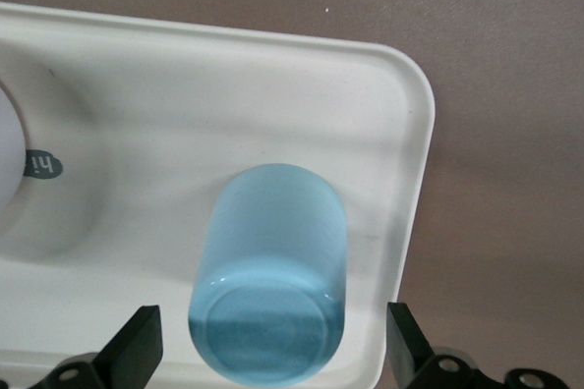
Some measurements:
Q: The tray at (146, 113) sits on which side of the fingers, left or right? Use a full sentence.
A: For alignment with the tray at (146, 113), the direction of travel is left.
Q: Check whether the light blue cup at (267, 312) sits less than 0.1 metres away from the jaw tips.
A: Yes
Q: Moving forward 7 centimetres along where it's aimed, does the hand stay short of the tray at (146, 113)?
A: No
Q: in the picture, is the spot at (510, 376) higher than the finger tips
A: No.
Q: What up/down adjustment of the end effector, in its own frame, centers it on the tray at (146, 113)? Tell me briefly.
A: Move the gripper 0.087 metres up.
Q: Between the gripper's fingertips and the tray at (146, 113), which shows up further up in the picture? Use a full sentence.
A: The tray at (146, 113) is further up in the picture.
